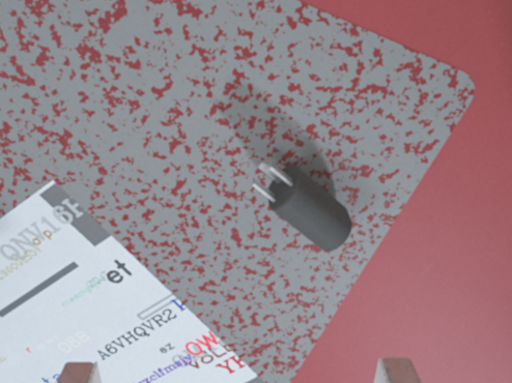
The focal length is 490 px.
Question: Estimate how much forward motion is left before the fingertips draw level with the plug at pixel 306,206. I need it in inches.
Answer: Around 5.1 in

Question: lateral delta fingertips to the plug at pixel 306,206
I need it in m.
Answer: Right: 0.035 m

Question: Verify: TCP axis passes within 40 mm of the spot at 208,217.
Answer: Nope

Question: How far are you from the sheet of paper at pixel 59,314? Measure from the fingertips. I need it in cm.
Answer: Around 24.1 cm

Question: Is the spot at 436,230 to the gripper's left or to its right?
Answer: Right

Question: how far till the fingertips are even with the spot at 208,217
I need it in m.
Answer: Around 0.161 m

